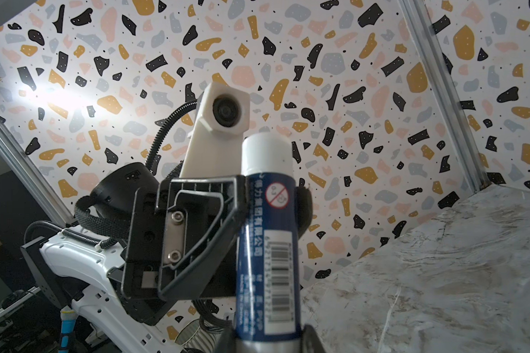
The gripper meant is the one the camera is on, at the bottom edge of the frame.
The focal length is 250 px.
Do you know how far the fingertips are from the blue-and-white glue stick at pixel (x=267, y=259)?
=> Looks like 3.0 centimetres.
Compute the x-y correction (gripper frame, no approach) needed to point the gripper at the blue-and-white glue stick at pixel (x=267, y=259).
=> It's 0.1 centimetres right and 2.9 centimetres up.
